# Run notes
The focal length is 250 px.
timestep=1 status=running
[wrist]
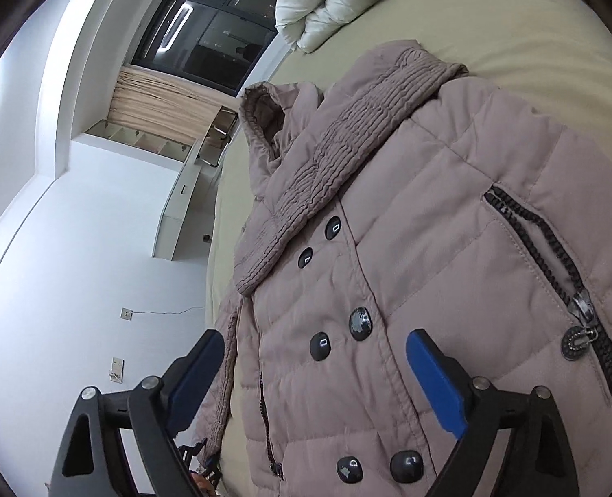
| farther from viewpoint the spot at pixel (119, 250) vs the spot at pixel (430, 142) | spot at pixel (119, 250) |
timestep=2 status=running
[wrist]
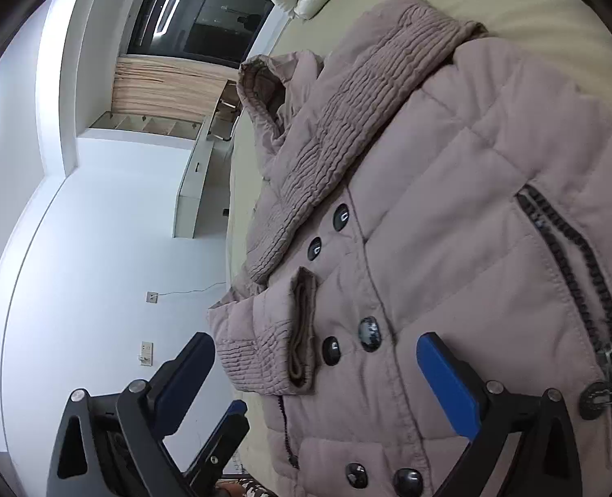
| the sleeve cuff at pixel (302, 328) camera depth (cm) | 22.3 |
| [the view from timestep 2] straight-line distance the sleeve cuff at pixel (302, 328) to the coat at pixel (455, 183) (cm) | 17.6 |
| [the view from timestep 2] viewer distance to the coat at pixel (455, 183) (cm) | 11.3 |
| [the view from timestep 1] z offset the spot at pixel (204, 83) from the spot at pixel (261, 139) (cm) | 183.2 |
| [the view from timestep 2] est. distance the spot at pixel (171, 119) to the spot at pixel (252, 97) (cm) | 269.0 |
